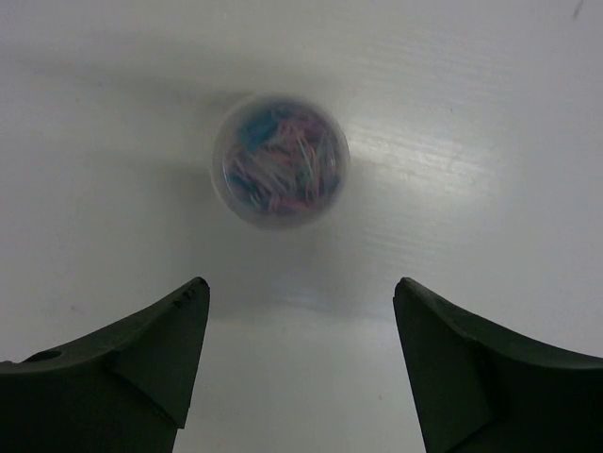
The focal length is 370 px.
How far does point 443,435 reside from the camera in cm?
9.8

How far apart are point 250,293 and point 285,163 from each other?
91mm

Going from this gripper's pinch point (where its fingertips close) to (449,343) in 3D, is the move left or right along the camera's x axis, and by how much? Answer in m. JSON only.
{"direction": "right", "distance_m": 0.039}

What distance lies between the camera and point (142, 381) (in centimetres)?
8.8

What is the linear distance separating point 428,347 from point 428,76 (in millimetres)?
145

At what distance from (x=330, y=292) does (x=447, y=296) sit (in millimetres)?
71

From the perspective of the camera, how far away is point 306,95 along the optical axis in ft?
0.640

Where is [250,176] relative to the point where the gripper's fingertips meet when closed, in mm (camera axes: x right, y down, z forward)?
(-22, -47, 17)

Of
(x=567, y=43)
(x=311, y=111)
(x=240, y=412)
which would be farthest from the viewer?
(x=240, y=412)

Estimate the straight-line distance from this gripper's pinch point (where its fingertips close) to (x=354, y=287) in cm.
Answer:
8.1

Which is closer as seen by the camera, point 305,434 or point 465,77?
point 465,77

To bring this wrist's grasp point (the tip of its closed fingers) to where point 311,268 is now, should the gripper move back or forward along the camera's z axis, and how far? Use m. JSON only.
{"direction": "forward", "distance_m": 0.070}

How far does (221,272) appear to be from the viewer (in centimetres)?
22.0

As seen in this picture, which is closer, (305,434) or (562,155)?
(562,155)

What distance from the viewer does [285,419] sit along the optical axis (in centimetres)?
24.5

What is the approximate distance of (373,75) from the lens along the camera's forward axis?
19.2 cm

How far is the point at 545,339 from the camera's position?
229 millimetres

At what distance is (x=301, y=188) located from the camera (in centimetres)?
16.8

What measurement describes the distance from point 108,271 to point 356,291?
0.149 metres

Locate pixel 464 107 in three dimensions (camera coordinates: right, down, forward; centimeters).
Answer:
(8.6, -6.5, 19.6)

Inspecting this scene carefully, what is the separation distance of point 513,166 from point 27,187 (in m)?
0.273

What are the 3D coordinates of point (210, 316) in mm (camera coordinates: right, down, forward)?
(-57, 54, 227)

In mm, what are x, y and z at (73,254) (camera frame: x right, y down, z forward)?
(-137, 15, 218)

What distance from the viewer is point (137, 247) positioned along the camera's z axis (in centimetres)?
21.7

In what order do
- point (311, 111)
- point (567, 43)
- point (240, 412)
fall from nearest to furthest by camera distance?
point (311, 111) → point (567, 43) → point (240, 412)

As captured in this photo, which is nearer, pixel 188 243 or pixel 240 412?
pixel 188 243

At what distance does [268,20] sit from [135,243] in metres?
0.143
